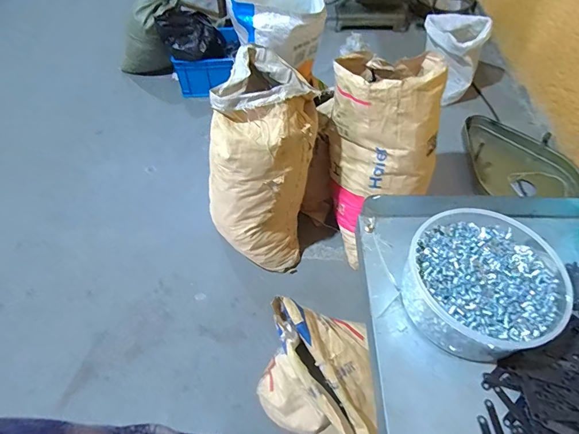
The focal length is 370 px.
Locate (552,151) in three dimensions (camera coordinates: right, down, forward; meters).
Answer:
(1.124, -0.281, 1.575)

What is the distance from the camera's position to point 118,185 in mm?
1732

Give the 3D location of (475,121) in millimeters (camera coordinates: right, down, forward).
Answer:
(880, -453, 1748)

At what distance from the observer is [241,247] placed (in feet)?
4.095

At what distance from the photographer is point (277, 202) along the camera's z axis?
3.810 feet

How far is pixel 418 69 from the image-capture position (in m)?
1.190

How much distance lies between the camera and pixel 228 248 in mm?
1433

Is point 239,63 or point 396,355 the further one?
point 239,63

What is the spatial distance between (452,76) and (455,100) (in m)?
0.155

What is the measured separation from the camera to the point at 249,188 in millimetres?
1095

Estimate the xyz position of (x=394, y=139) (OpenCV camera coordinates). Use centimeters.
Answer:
(30.6, -22.7, 107.8)

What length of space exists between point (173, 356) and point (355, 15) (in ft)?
7.403

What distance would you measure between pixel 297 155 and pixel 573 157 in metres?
1.264

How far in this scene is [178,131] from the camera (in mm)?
1773

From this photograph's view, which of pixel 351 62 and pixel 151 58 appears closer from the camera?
pixel 351 62

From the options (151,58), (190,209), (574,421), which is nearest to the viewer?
(574,421)

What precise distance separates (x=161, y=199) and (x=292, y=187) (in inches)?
30.98

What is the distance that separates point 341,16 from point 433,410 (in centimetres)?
250.0

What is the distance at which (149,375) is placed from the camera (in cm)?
114.0

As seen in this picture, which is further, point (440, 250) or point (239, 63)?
point (239, 63)

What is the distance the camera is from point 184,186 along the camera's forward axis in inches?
66.12

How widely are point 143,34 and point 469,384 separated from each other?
81.58 inches

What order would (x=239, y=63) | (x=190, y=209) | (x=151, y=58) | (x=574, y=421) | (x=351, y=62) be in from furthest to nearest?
(x=151, y=58)
(x=190, y=209)
(x=351, y=62)
(x=239, y=63)
(x=574, y=421)
